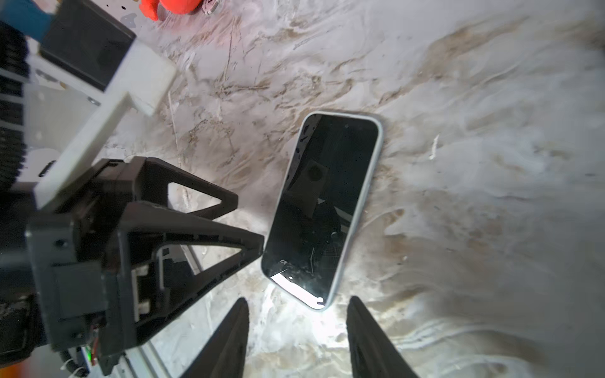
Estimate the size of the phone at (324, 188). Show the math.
Physical span ≈ 15.3 cm
Edge pixels: (293, 295), (347, 114)
Span in pixels = √((347 - 293)² + (295 - 114)²) = 189 px
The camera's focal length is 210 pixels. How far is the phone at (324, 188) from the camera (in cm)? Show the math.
Distance = focal length × physical span / span in pixels = 210 × 15.3 / 189 = 17.0 cm
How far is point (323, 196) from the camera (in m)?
0.183
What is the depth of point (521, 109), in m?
0.132
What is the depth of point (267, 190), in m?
0.222
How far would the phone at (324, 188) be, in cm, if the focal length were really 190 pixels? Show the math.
Distance = focal length × physical span / span in pixels = 190 × 15.3 / 189 = 15.4 cm
